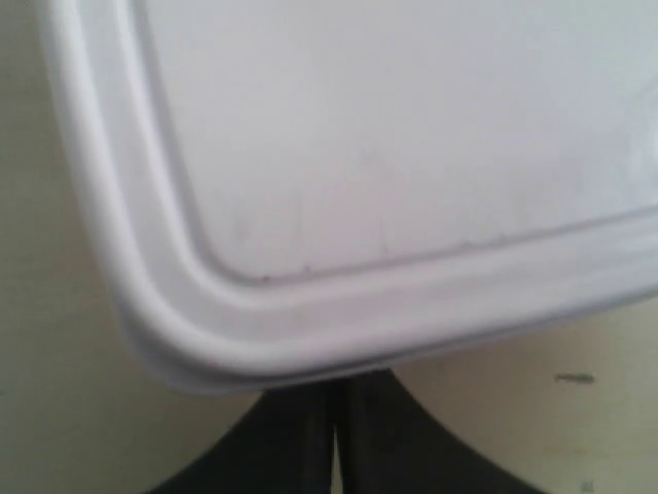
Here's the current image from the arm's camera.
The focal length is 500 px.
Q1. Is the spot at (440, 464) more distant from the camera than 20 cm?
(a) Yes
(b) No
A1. (b)

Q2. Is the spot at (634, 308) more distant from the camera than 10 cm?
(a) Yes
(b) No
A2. (a)

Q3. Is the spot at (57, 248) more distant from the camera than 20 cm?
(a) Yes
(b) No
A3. (b)

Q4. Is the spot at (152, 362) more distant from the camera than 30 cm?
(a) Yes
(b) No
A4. (b)

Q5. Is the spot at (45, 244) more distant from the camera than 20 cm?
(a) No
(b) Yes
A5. (a)

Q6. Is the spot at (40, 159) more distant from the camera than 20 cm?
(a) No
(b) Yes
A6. (a)

